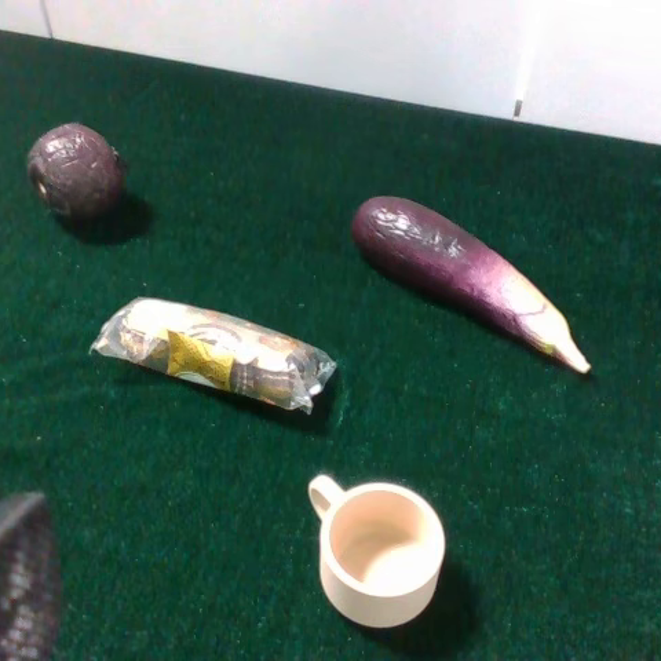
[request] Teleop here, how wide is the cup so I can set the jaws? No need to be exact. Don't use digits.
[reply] fifty-four millimetres
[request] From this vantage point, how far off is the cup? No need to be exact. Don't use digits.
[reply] four hundred six millimetres
